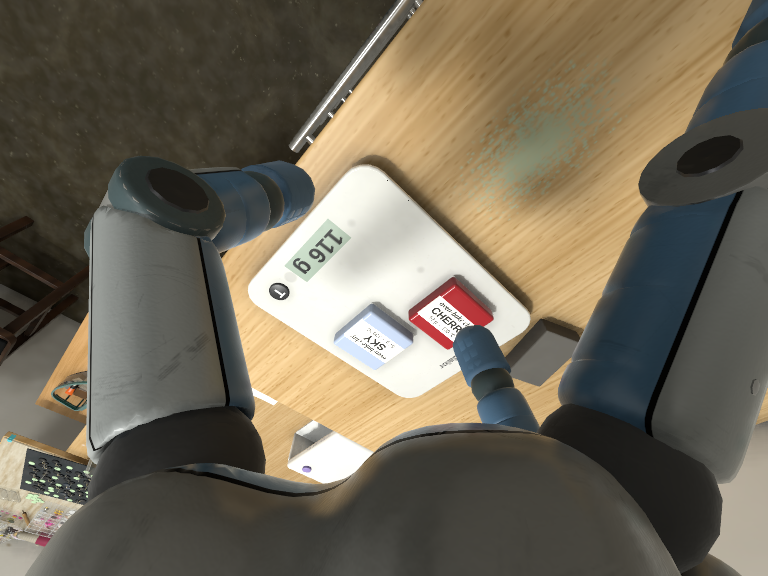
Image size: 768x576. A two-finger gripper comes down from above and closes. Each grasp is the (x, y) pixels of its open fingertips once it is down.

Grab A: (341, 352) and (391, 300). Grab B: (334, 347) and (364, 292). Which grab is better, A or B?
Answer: A

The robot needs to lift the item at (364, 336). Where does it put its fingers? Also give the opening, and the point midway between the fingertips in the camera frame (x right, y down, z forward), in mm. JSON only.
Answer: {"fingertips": [[342, 312], [402, 354]], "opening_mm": 77, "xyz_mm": [-10, 44, 334]}

